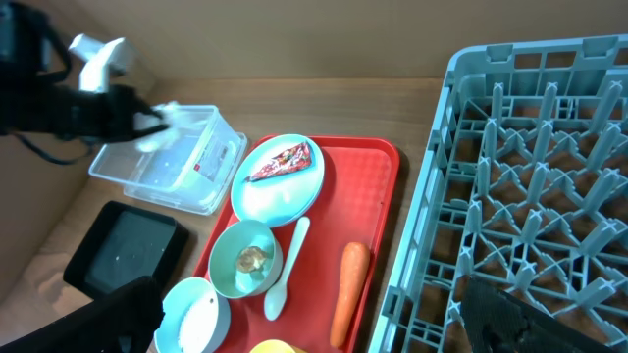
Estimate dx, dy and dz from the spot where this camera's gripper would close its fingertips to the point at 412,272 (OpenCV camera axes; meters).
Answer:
(0.111, 0.070, 0.251)

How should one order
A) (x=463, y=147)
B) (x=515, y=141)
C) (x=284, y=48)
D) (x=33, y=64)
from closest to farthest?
1. (x=33, y=64)
2. (x=515, y=141)
3. (x=463, y=147)
4. (x=284, y=48)

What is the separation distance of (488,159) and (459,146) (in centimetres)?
10.1

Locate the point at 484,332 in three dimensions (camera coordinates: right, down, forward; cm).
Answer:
(4.6, 4.2, 8.4)

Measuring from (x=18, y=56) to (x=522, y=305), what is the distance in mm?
430

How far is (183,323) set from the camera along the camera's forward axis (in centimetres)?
50.3

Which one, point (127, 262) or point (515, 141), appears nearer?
point (515, 141)

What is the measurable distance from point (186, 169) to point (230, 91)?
30.7 centimetres

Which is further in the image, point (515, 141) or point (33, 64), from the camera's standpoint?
point (515, 141)

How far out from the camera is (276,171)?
56.9 centimetres

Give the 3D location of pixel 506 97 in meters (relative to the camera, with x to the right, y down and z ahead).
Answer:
(0.275, -0.110, 0.443)

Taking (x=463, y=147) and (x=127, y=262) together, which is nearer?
(x=463, y=147)

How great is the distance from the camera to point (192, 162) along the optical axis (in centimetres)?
55.0

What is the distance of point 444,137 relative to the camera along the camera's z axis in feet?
1.309

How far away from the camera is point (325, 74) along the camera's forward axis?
2.114ft

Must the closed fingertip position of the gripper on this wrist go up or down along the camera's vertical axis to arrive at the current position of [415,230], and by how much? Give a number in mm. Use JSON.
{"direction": "down", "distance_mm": 26}

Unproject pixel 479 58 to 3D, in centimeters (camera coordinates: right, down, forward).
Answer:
(22.0, -15.3, 41.3)

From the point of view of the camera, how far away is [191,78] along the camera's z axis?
89.2 centimetres

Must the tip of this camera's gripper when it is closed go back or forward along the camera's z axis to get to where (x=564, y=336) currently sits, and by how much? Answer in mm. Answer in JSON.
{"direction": "back", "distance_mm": 34}

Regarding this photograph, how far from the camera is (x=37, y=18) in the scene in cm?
31.5

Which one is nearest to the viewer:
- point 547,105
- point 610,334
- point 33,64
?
point 610,334

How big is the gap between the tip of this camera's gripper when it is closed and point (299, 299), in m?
0.379

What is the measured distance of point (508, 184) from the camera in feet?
1.294

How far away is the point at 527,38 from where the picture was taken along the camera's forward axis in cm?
41.4

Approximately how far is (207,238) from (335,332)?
11.81 inches

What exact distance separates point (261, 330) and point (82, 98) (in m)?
0.371

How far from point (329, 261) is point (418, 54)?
1.159 feet
